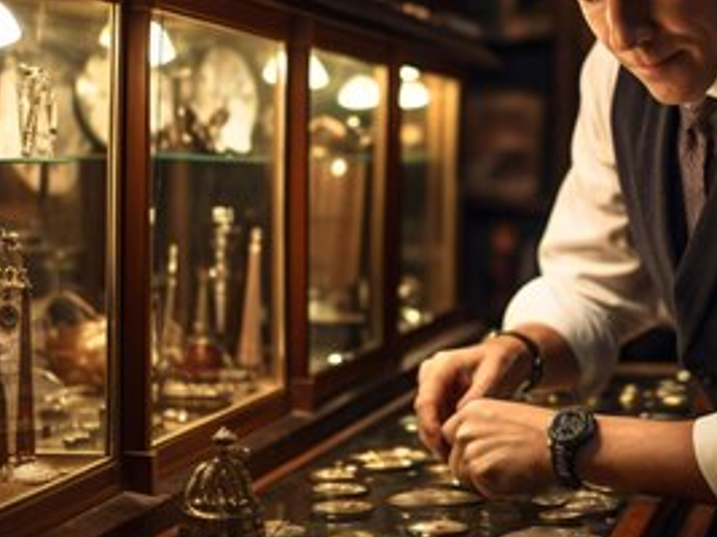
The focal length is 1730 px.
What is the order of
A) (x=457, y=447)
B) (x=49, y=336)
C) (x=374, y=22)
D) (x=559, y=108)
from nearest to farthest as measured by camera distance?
(x=457, y=447) < (x=49, y=336) < (x=374, y=22) < (x=559, y=108)

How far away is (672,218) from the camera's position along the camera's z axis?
2.73 m

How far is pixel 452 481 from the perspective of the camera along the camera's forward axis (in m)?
3.01

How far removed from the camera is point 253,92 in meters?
3.58

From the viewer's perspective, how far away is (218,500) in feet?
8.62

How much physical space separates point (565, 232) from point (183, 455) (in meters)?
0.81

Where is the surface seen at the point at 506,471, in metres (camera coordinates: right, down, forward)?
(0.21, 0.28, 2.42)

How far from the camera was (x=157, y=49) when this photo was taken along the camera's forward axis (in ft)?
9.25

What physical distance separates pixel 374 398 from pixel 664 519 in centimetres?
122

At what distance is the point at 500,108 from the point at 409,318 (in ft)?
7.01

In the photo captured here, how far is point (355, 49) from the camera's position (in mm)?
4006

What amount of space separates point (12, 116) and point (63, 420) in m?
0.49

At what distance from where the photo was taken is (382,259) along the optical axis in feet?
14.3

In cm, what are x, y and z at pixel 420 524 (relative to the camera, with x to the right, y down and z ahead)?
(10, 40, 268)

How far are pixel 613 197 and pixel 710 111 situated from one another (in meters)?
0.48

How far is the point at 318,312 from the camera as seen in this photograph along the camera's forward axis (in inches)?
157

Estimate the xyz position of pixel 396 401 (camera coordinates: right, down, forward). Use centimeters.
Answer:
(9, 31, 408)

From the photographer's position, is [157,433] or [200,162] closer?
[157,433]

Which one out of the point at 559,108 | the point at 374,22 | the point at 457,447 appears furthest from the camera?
the point at 559,108

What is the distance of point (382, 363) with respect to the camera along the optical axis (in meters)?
4.29

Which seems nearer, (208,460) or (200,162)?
(208,460)

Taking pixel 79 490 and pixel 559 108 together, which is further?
pixel 559 108

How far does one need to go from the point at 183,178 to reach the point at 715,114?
113 centimetres
